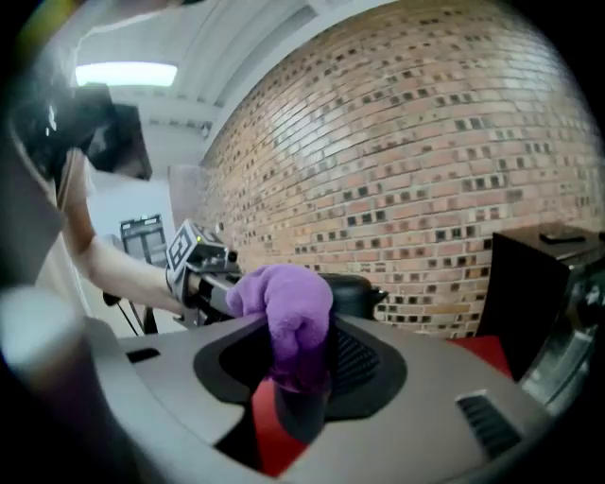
<question>Am I right that the spot at (x=416, y=151) is closer to the camera than the purple cloth at (x=283, y=317), or not?</question>
<answer>no</answer>
<question>Is the separation between the spot at (x=235, y=168) and the camera under 2000 millimetres?</question>
<answer>yes</answer>
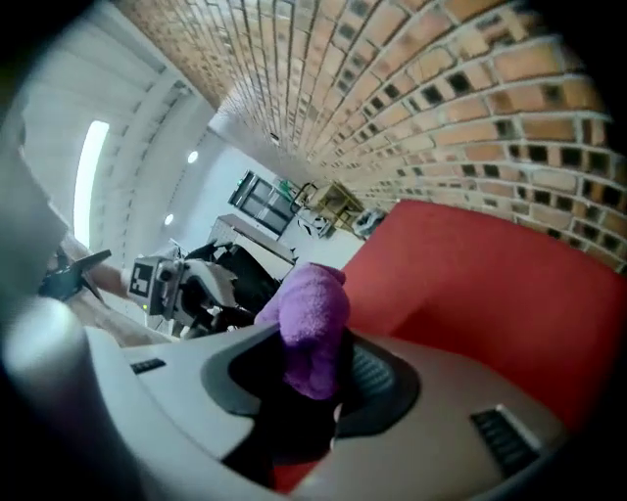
<question>Am I right that the purple cloth at (x=314, y=318) is closer to the camera than the spot at (x=236, y=120), or not?</question>
<answer>yes</answer>
<question>Is the separation between the spot at (x=335, y=179) and the camera under 580 millimetres?</question>
<answer>no</answer>
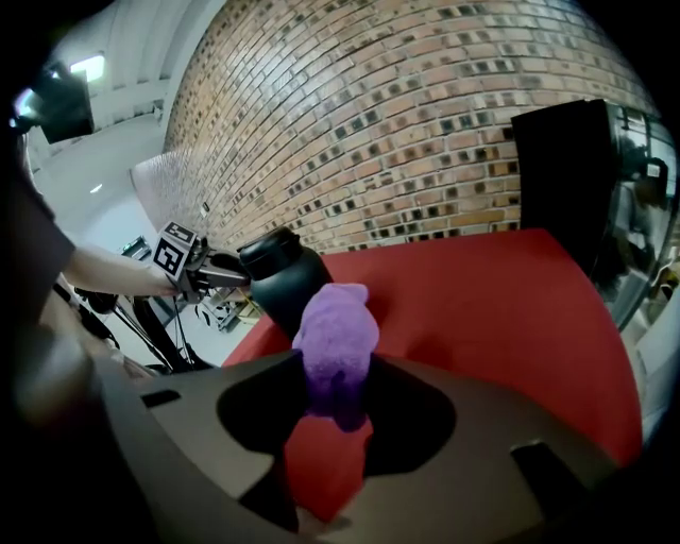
<question>Am I right that the bunched purple cloth at (x=337, y=335) is closer to the camera than the spot at (x=326, y=245), or not?</question>
<answer>yes</answer>
<question>Is the separation between the spot at (x=381, y=257) and the camera under 300 millimetres?</question>
<answer>no</answer>
